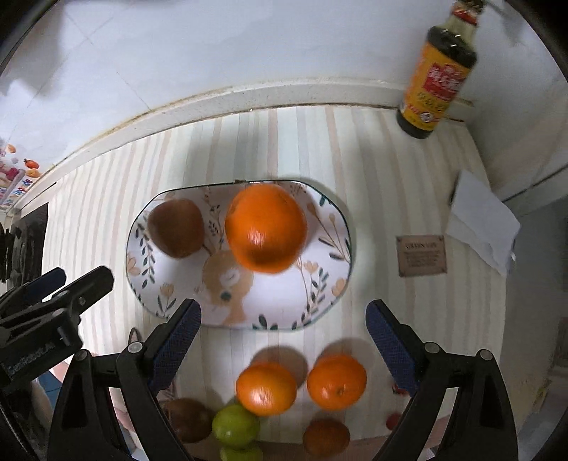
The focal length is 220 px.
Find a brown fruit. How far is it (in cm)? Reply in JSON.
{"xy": [188, 418], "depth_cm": 17.4}
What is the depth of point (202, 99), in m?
0.256
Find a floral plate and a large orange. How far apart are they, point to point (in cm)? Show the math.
Floral plate: at (320, 301), depth ≈ 21.3 cm
Large orange: at (266, 227), depth ≈ 17.3 cm
Gap across the image ≈ 8.7 cm
Depth gap = 21.3 − 17.3 = 4.0 cm
Straight-line distance = √(gap across the image² + depth gap²) = √(8.7² + 4.0²) = 9.6 cm
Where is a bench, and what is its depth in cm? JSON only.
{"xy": [107, 199], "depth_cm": 29.7}
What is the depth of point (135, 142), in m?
0.310
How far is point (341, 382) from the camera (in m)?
0.172
